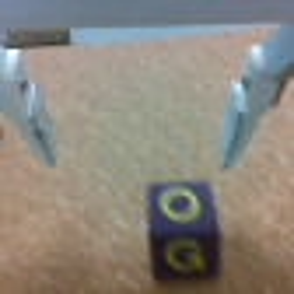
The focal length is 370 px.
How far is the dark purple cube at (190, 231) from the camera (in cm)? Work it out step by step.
True size ≈ 3.1 cm
Endpoints: (152, 231), (218, 231)
Size in pixels = 218 − 152 = 66 px
Distance from the camera = focal length × true size ÷ size in pixels = 370 × 3.1 ÷ 66 = 17.4 cm
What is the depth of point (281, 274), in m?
0.190
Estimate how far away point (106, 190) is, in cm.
24.9
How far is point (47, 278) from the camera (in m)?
0.197
